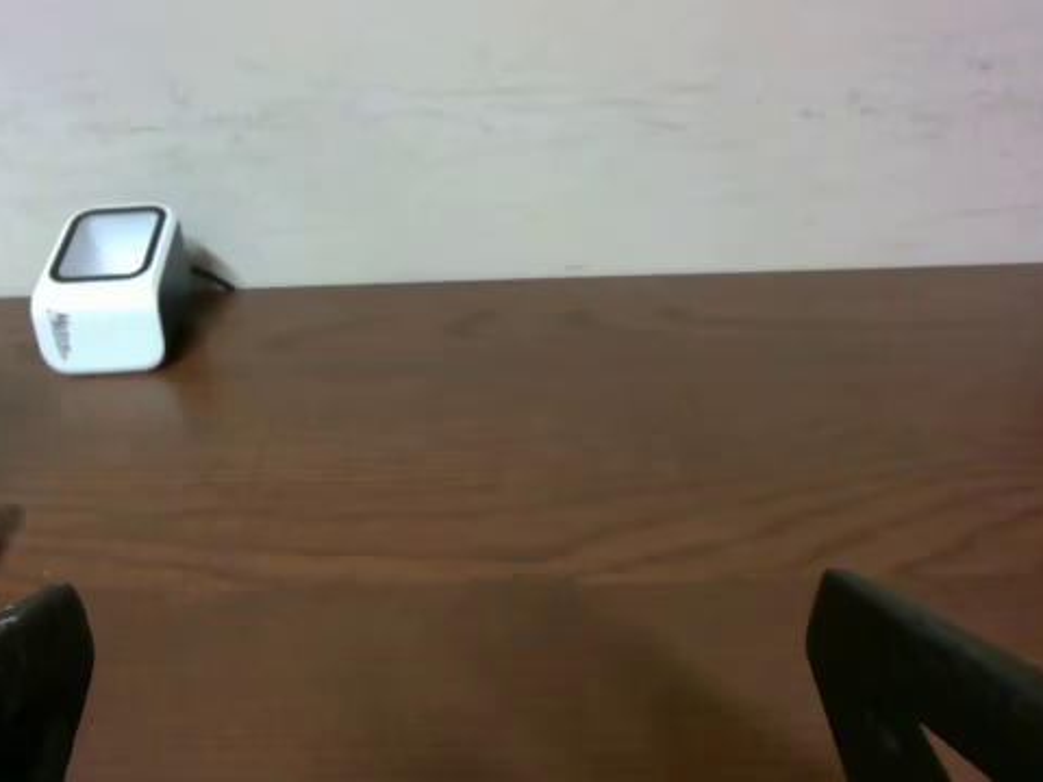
Question: Which image half, left or right, should the arm drop a lid in so it shares a side with the white barcode scanner?
Answer: Left

Question: Which side of the white barcode scanner would you tap to send it away from the middle of the picture, left or right?
Answer: Right

